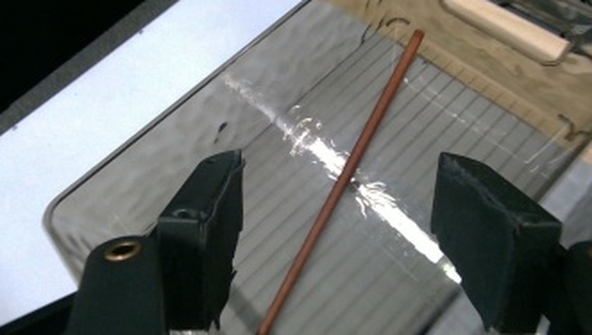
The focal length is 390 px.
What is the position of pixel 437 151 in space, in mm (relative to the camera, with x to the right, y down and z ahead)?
(90, -10, 245)

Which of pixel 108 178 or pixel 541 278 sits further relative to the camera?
pixel 108 178

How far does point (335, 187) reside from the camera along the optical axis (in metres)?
0.245

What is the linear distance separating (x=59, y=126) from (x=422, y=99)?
272 mm

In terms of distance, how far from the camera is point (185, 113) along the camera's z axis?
0.206m

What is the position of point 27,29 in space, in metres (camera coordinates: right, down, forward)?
(-0.264, -0.136, 0.376)

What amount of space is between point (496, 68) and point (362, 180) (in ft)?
0.387

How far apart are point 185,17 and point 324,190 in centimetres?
19.8

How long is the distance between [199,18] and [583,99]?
0.282 metres

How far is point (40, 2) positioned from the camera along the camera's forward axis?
37.9 cm

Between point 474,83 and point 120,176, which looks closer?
point 120,176

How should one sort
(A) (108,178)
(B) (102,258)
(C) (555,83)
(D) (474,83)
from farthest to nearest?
(D) (474,83)
(C) (555,83)
(A) (108,178)
(B) (102,258)

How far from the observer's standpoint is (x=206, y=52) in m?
0.307

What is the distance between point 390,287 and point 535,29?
16.5 centimetres

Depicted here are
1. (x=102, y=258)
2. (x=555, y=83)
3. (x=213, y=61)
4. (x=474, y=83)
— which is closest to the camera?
(x=102, y=258)

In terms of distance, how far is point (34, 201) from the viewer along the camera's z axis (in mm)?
275

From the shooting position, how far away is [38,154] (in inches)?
11.46

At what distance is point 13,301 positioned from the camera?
247 mm

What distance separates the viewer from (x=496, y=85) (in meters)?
0.258

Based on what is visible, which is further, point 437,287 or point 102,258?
point 437,287

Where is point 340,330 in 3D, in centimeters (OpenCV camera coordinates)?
(2.4, 8.7, 21.2)

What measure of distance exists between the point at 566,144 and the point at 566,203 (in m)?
0.039

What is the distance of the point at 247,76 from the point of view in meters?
0.222
